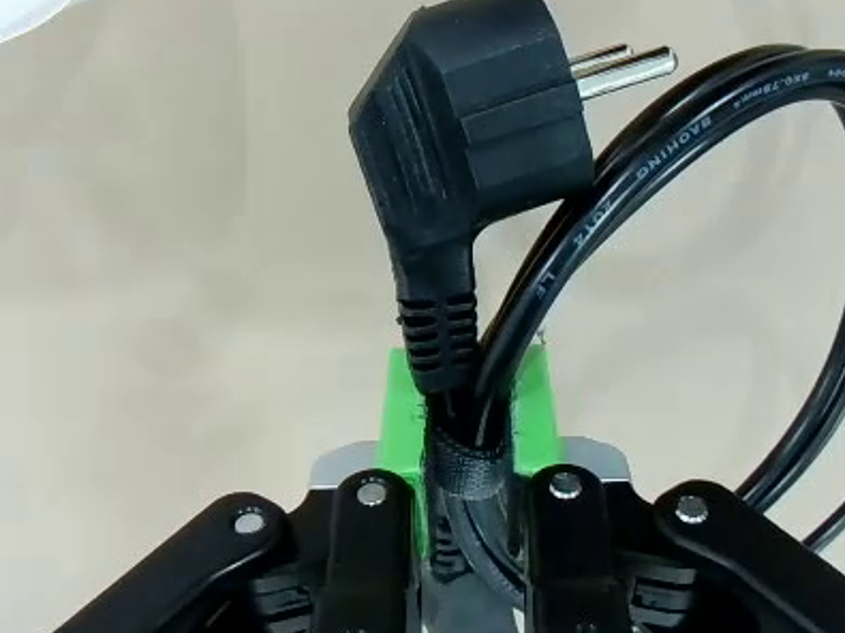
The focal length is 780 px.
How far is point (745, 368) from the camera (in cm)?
32.0
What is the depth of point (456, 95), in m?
0.112
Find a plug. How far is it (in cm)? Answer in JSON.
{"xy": [469, 137], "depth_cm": 11.4}
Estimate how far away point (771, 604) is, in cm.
9.0
